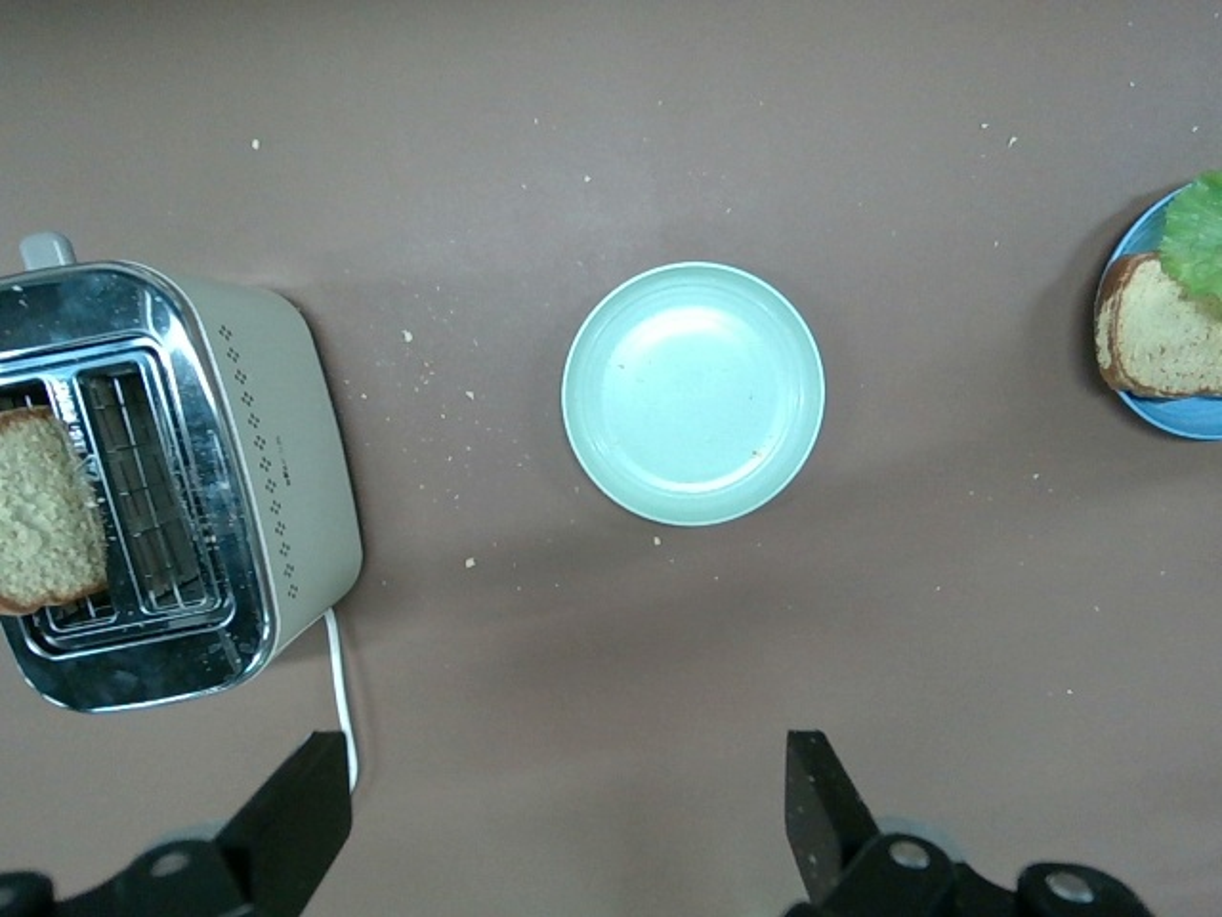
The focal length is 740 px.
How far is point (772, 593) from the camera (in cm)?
60.5
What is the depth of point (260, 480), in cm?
42.7
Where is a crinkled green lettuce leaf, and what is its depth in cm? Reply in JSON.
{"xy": [1190, 249], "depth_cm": 53.5}
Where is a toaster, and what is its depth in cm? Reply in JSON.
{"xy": [184, 383], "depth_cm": 39.5}
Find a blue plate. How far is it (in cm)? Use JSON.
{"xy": [694, 371], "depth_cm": 57.2}
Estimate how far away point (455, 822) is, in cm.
63.0
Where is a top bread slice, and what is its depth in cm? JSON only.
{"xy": [1156, 335], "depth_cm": 54.2}
